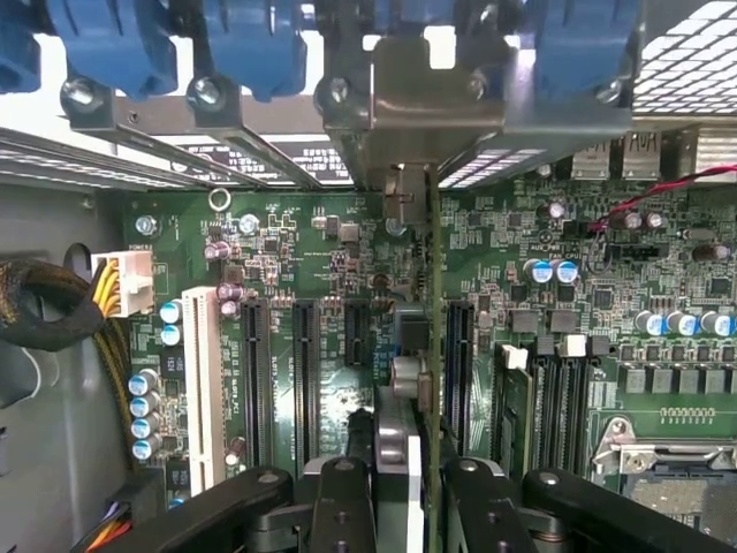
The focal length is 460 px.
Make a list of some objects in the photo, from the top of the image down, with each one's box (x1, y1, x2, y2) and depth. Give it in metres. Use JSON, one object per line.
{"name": "blue plastic clip", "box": [46, 0, 177, 101], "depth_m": 0.058}
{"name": "blue plastic clip", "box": [203, 0, 306, 101], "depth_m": 0.058}
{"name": "blue plastic clip", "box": [526, 0, 641, 100], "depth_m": 0.057}
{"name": "red wire", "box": [591, 165, 737, 230], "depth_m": 0.133}
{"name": "green motherboard", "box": [127, 177, 737, 540], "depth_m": 0.164}
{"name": "white power connector", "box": [91, 250, 154, 318], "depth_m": 0.168}

